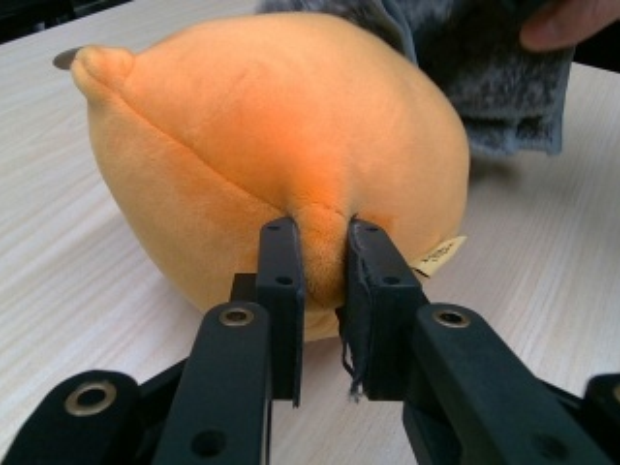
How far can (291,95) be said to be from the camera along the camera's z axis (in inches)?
3.96

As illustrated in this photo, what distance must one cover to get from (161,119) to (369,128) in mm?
53

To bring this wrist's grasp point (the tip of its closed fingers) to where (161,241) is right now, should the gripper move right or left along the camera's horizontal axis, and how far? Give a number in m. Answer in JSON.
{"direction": "left", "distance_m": 0.046}

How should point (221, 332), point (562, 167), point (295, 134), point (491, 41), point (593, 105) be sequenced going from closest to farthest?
point (221, 332)
point (295, 134)
point (491, 41)
point (562, 167)
point (593, 105)

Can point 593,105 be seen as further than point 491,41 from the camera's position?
Yes

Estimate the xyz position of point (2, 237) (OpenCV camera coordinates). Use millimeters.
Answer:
(-155, 2, 202)

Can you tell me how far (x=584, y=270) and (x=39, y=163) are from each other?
0.30 meters

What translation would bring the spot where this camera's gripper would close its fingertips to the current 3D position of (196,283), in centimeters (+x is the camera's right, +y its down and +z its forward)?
(-3.6, 0.8, 1.0)

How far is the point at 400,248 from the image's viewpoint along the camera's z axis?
131 mm

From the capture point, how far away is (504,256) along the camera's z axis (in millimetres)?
213

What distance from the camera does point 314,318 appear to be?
103mm

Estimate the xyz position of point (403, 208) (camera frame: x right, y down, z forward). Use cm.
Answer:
(2.7, -0.7, 12.4)

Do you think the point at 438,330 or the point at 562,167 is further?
the point at 562,167

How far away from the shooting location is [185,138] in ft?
0.34

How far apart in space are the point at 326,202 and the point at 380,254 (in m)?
0.02

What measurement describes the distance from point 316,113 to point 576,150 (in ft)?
0.82

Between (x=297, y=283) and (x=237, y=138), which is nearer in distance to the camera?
(x=297, y=283)

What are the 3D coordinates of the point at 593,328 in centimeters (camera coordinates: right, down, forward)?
(12.1, 4.1, 18.6)

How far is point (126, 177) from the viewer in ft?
0.37

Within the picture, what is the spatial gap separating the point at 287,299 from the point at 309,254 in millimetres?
23

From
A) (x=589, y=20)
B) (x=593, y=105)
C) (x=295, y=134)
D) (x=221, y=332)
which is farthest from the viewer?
(x=593, y=105)

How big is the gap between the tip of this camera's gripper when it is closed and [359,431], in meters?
0.07

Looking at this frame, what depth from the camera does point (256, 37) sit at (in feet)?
0.36

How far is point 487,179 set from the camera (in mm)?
256

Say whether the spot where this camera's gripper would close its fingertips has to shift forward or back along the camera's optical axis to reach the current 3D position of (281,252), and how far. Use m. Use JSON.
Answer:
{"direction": "back", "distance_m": 0.028}

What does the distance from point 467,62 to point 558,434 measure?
185 millimetres

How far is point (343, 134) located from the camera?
0.10 metres
